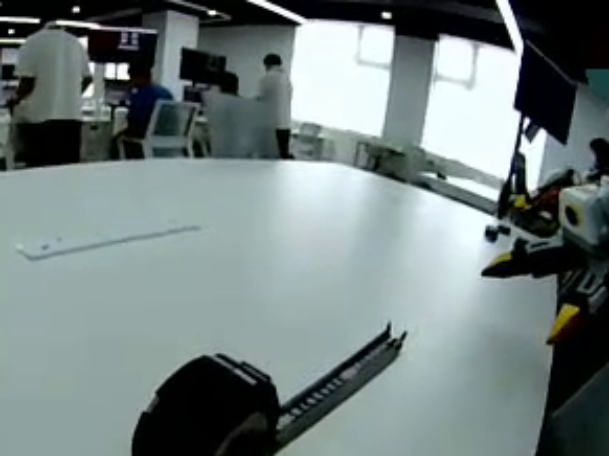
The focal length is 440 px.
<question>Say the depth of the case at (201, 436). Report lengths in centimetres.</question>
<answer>18.5</answer>
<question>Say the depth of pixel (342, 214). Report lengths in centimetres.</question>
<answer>106.0</answer>
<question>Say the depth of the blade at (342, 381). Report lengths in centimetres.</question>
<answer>36.1</answer>
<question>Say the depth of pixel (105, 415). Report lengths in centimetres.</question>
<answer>26.5</answer>
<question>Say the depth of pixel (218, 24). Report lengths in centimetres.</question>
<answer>713.7</answer>
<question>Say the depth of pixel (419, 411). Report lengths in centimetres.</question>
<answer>36.0</answer>
